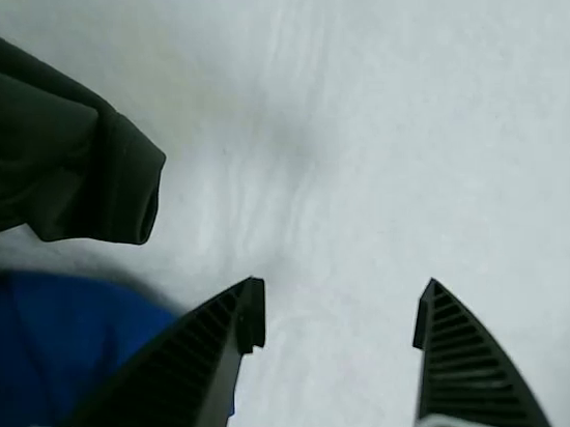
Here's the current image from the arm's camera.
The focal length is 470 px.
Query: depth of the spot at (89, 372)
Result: 14.8cm
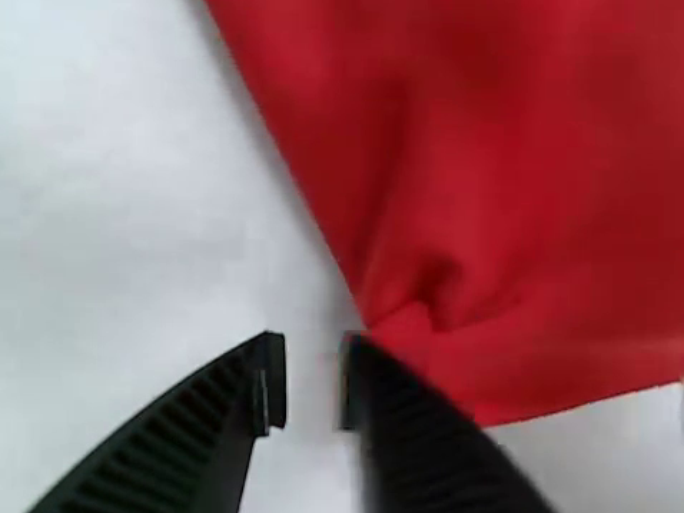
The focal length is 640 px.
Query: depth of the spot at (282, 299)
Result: 16.7cm
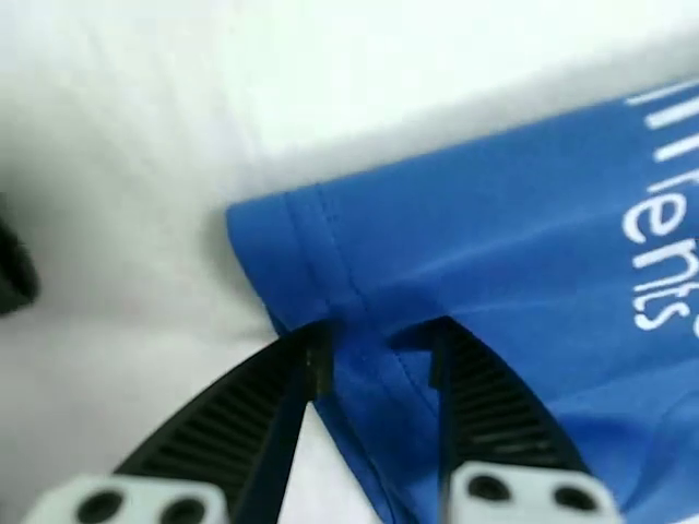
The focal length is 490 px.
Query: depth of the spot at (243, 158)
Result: 9.6cm
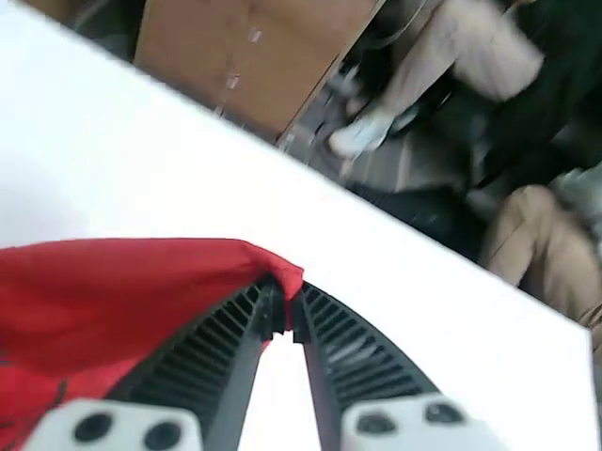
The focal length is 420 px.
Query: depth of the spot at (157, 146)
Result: 37.2cm
